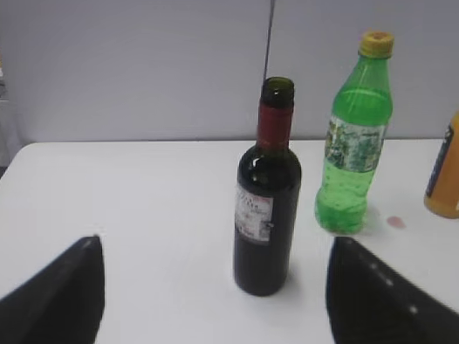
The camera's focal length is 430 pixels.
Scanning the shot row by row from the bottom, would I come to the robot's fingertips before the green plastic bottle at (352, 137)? yes
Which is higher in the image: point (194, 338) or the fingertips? the fingertips
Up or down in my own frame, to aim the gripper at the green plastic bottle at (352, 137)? down
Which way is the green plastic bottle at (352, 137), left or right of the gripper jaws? right
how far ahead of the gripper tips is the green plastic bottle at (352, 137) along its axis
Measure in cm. 33.1 cm
